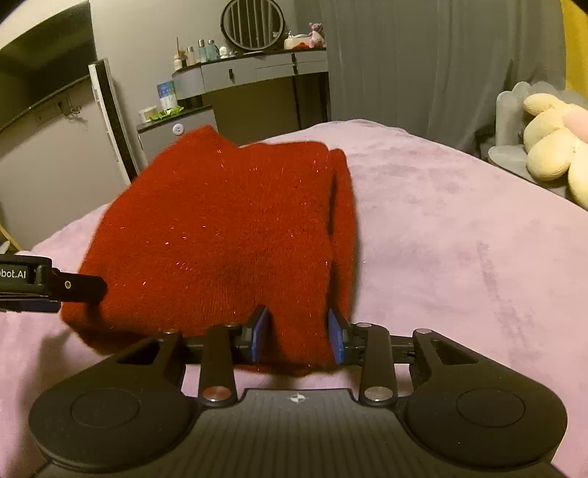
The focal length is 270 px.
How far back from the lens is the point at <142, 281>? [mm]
151mm.
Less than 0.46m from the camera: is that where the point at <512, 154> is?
Nope.
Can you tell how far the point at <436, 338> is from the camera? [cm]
8.3cm.
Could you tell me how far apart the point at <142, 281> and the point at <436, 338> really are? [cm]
16.1cm.
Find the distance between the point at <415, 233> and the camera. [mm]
241mm.
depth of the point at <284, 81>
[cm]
164.6cm.
